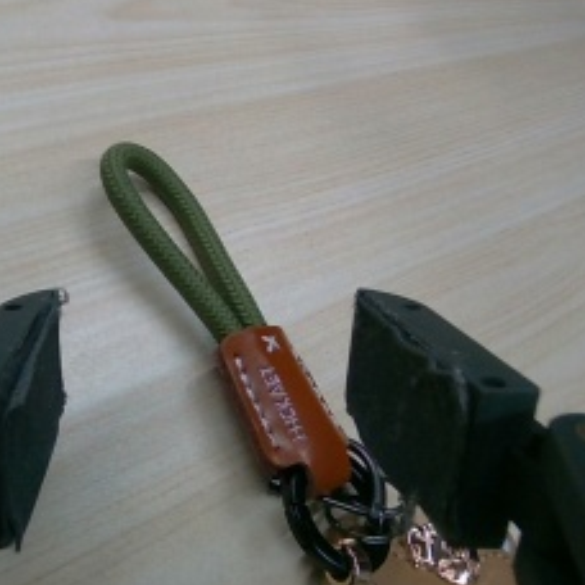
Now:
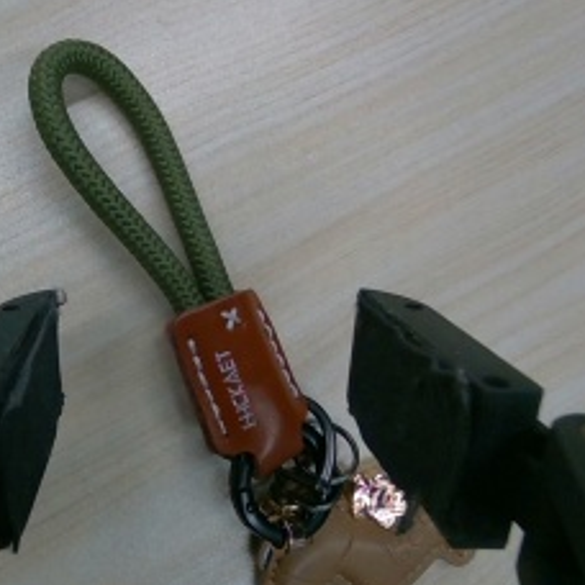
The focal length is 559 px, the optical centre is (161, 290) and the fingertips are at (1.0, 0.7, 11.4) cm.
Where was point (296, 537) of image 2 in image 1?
[361, 570]
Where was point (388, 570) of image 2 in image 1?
out of view
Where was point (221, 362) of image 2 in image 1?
[266, 378]
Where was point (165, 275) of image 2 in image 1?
[207, 311]
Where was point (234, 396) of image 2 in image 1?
[281, 409]
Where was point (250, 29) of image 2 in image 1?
[259, 163]
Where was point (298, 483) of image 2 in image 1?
[351, 512]
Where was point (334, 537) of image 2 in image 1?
out of view
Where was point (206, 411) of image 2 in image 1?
[255, 424]
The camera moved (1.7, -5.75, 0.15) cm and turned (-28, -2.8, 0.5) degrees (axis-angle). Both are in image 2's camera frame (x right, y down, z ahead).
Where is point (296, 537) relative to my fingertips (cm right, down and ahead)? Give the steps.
In image 1: (361, 570)
Lens distortion: small
With the camera's turn undone = (361, 570) rotated by (28, 2.8, -0.5) degrees = (371, 277)
Disparity in y = 277 - 537 = -260 px
Pixels from centre = 277 - 290 = -13 px
Depth = (focal length * move down - pixels from centre * move ahead) / disparity = (559 * (-5.75) - (-13) * 0.15) / (-260) = (-3214.25 - (-1.95)) / (-260) = -3212.3 / (-260) = 12.4 cm
Right of the camera = (x - centre x) * depth / focal length = (296 - 161) * 12.4 / 559 = 3.0 cm
Down from the camera = (y - centre y) * depth / focal length = (537 - 290) * 12.4 / 559 = 5.5 cm
From the fingertips = (right, down, depth) - fingertips = (3.0, 5.5, 12.4) - (1.0, 0.7, 11.4) = (2.0, 4.8, 1.0) cm
Between the fingers? no
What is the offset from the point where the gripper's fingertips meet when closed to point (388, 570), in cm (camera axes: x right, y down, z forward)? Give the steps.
In image 1: out of view, so can't triangulate
Depth ≈ 13.3 cm
Right of the camera = (x - centre x) * depth / focal length = (388 - 161) * 13.3 / 559 = 5.4 cm
Down from the camera = (y - centre y) * depth / focal length = (570 - 290) * 13.3 / 559 = 6.7 cm
From the fingertips = (right, down, depth) - fingertips = (5.4, 6.7, 13.3) - (1.0, 0.7, 11.4) = (4.4, 6.0, 1.9) cm
Between the fingers? no
